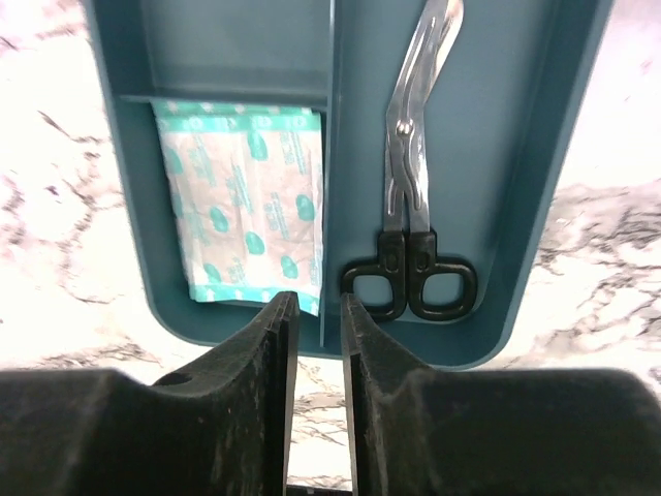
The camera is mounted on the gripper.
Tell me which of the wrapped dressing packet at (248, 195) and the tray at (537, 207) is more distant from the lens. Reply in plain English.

I'd go with the wrapped dressing packet.

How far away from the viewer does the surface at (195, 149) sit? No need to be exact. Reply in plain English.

It's about 7 in away.

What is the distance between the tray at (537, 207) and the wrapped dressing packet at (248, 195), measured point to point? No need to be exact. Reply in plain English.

5 in or so.

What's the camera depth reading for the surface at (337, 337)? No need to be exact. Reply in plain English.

About 7 in from the camera.

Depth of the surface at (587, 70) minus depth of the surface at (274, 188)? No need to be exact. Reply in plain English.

-2 in, approximately.

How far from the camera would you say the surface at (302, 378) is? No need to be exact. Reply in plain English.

9 in.

